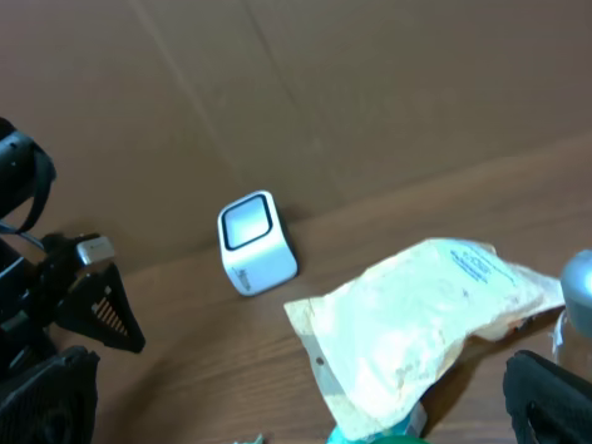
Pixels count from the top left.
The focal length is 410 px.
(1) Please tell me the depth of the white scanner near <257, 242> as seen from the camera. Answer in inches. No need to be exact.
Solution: 21
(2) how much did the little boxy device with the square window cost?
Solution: i can't tell its price from a photo.
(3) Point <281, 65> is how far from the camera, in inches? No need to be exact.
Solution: 21
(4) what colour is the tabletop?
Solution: it's brown.
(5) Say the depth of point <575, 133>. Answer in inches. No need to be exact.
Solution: 20
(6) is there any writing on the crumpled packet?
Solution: yes, there's some writing on it.
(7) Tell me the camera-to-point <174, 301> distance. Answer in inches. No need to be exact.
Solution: 25
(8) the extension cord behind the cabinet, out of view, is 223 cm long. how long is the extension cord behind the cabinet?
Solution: 223 cm
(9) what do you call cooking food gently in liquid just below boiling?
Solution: simmering
